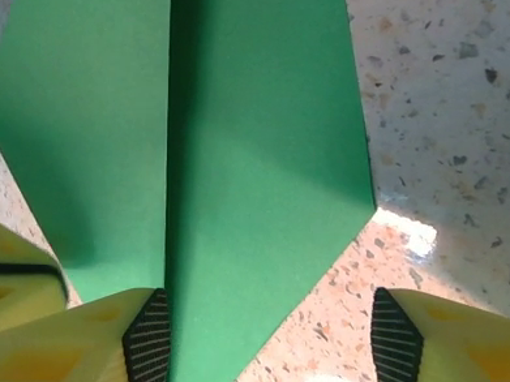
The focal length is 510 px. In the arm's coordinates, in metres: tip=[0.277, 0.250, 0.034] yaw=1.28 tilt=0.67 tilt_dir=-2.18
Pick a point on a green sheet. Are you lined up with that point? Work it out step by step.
Green sheet: pixel (265, 184)
Going straight down, the gripper lands at: (344, 251)
Error right in the picture: about -0.021 m
Error up in the picture: about 0.011 m
Picture right, in the arm's axes = (cos(yaw), sin(yaw)) = (cos(1.28), sin(1.28)) = (0.287, 0.958)
Picture up, in the arm's axes = (-sin(yaw), cos(yaw)) = (-0.958, 0.287)
Move = error right * picture right + error up * picture up = -0.021 * (0.287, 0.958) + 0.011 * (-0.958, 0.287) = (-0.017, -0.017) m
Goal = tip + move = (0.277, 0.250) + (-0.017, -0.017) = (0.260, 0.233) m
Distance to move = sqrt((-0.017)^2 + (-0.017)^2) = 0.024 m
Lined up (within 0.02 m)? 0.024 >= 0.02, so no
